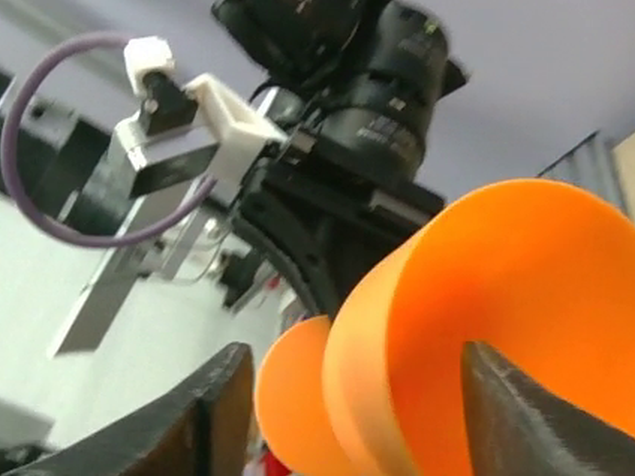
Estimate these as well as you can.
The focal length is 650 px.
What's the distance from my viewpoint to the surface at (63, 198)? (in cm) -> It's about 118.8 cm away.
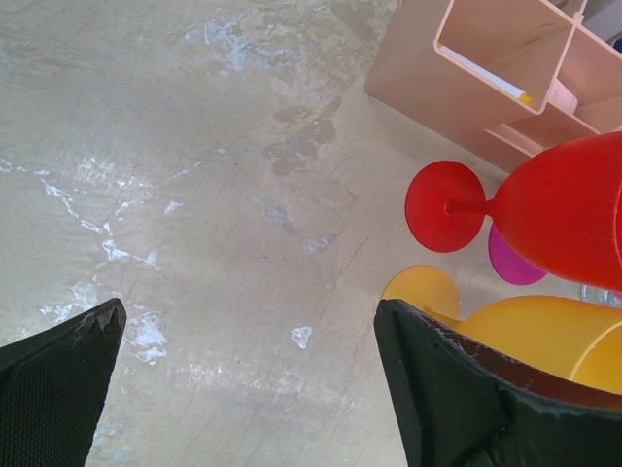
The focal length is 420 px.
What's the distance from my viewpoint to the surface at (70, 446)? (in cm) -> It's about 10.4 cm away.
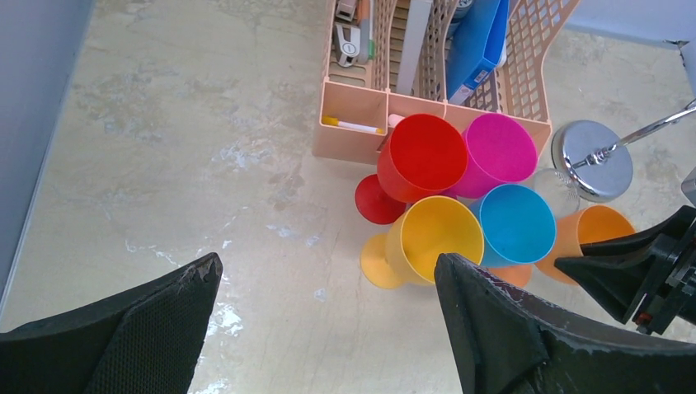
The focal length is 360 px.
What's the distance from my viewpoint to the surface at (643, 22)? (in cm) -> It's about 72.6 cm away.
